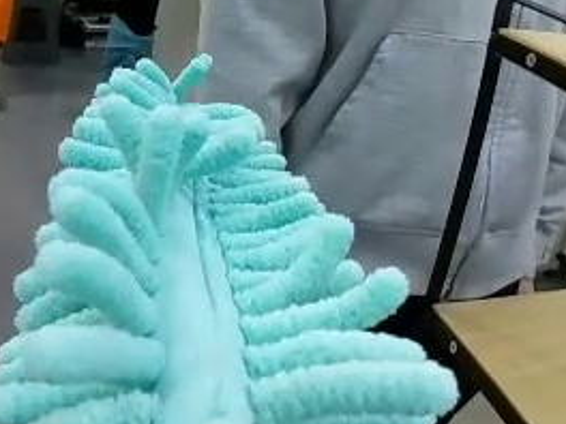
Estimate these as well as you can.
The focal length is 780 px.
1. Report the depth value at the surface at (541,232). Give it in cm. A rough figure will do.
~93 cm
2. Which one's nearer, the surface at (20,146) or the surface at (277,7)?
the surface at (277,7)
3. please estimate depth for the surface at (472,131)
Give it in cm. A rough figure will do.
~44 cm
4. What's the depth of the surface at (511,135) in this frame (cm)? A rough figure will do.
~74 cm
